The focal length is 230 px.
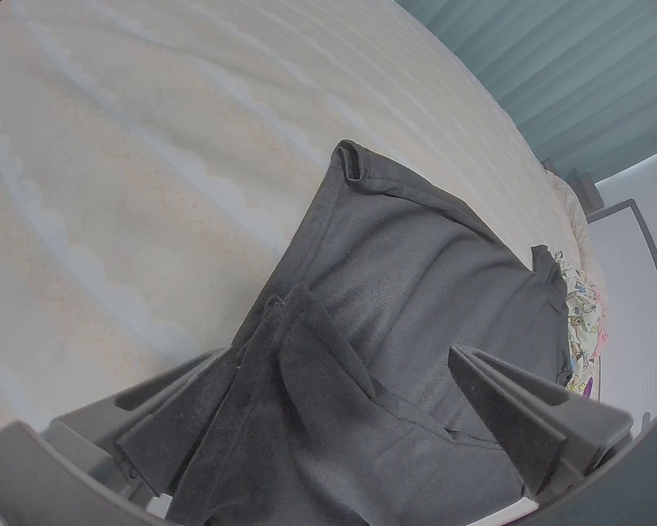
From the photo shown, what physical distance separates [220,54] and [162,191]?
0.15 meters

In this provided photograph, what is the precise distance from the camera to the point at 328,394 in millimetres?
116

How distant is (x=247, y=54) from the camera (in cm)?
15.9

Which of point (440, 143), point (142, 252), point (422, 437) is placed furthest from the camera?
point (440, 143)

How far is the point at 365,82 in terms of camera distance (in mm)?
236

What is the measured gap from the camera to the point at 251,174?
13.6 cm

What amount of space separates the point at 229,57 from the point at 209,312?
207 mm

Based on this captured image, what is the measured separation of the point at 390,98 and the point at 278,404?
33.5cm

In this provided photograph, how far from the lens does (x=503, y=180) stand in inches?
15.43

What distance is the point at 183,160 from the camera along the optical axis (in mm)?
116

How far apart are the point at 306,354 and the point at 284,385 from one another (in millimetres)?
19

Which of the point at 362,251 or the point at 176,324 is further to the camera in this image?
the point at 362,251

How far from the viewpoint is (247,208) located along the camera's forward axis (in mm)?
131

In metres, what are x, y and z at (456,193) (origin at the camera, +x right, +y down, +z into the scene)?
(0.162, -0.085, 0.261)

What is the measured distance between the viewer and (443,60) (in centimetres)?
51.3

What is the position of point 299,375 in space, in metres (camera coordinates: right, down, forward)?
(-0.015, 0.057, 0.113)

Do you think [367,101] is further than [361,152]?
Yes

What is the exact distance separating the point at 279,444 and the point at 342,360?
0.05 meters

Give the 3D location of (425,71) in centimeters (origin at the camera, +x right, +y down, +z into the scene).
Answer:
(20.2, -39.9, 36.9)

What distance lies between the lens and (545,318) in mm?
317

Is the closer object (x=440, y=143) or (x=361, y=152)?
(x=361, y=152)

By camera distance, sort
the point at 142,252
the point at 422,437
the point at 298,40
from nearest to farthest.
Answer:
the point at 142,252
the point at 422,437
the point at 298,40
